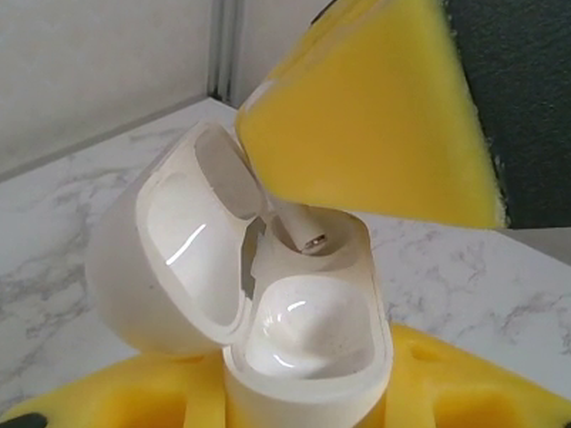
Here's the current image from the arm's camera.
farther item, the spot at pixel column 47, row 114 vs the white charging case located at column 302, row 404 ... the spot at pixel column 47, row 114
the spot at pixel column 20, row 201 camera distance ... 0.582 m
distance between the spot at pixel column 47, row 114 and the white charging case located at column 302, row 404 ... 0.676 m
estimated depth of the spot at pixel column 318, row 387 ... 0.063 m
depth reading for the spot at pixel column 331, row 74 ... 0.074 m
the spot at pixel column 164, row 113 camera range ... 0.807 m
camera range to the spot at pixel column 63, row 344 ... 0.446 m
